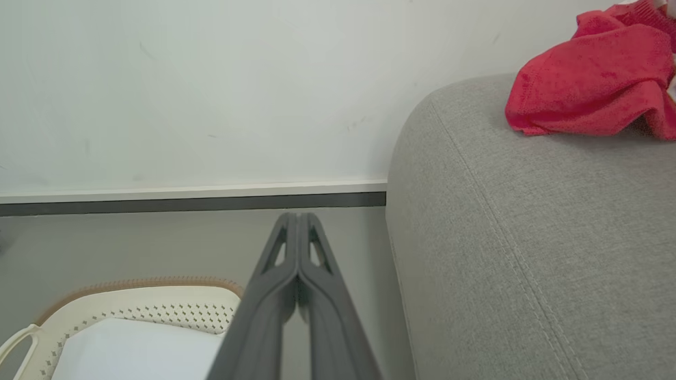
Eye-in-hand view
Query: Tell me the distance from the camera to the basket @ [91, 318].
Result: roughly 17.0 in
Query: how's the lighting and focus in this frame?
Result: The lighting is bright and even, with the scene mostly clear and the near part of the gripper a bit soft.
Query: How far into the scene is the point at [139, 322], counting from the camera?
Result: roughly 18.0 in
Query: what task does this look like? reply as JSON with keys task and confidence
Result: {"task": "possibly moving the red cloth into the basket", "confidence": "low"}
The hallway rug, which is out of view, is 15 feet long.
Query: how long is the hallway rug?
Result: 15 feet
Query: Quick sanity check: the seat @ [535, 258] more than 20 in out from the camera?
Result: no
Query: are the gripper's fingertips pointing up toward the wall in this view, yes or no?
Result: Yes, toward the wall
